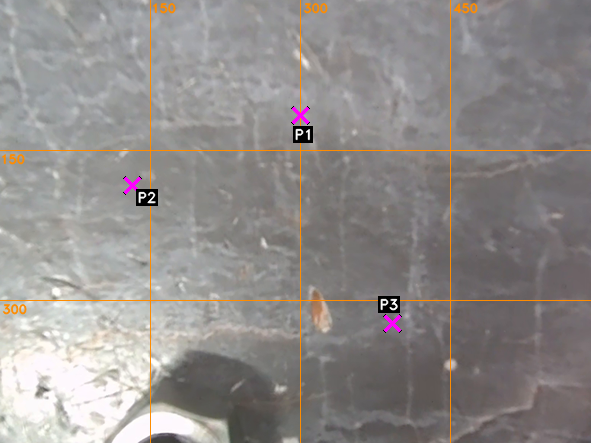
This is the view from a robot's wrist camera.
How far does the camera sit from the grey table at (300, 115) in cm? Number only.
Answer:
8.3
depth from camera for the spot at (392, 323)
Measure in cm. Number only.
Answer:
8.6
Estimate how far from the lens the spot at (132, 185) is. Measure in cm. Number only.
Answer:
8.6
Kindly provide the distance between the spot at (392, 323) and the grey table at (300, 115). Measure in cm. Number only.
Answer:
3.5
